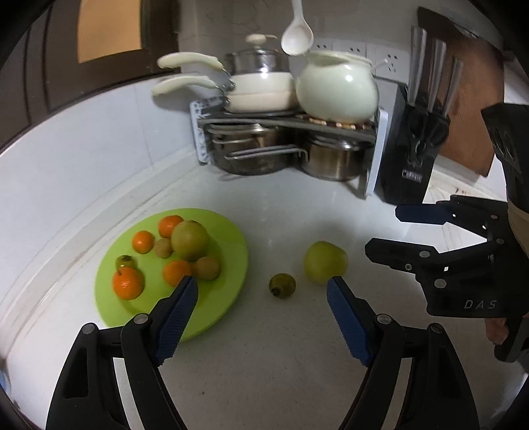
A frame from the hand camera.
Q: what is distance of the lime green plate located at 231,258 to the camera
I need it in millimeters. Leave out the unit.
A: 239
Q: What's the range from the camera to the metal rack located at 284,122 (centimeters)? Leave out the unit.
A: 32.6
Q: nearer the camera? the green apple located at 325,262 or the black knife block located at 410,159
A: green apple
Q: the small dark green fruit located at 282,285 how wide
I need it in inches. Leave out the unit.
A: 1.1
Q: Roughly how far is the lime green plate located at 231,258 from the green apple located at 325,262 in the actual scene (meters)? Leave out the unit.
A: 0.108
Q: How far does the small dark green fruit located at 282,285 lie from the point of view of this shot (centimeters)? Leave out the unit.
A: 20.0
